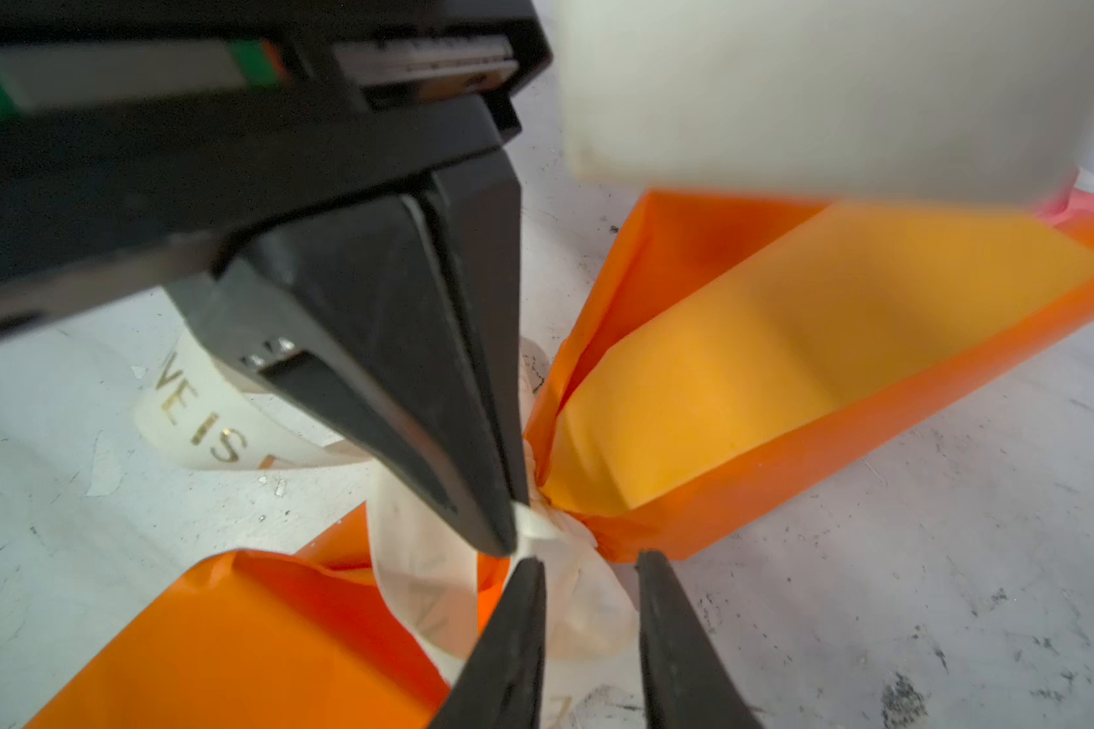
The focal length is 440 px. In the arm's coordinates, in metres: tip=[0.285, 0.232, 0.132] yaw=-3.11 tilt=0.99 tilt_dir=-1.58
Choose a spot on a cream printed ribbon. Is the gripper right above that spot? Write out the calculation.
Cream printed ribbon: at (207, 420)
Going straight down, the gripper lands at: (576, 580)
Error right in the image ≈ -0.094 m
Error up in the image ≈ 0.033 m
Image right, in the arm's axes = (cos(yaw), sin(yaw)) = (cos(-3.11), sin(-3.11)) = (-1.000, -0.032)
Image up, in the arm's axes = (-sin(yaw), cos(yaw)) = (0.032, -1.000)
Move = error right × image right + error up × image up = -0.094 × (-1.000, -0.032) + 0.033 × (0.032, -1.000) = (0.095, -0.030) m
New position = tip + move = (0.285, 0.232) + (0.095, -0.030) = (0.380, 0.202) m
Distance to move = √(0.095² + (-0.030)²) = 0.100 m
Lined up (within 0.02 m)? 0.100 ≥ 0.02, so no
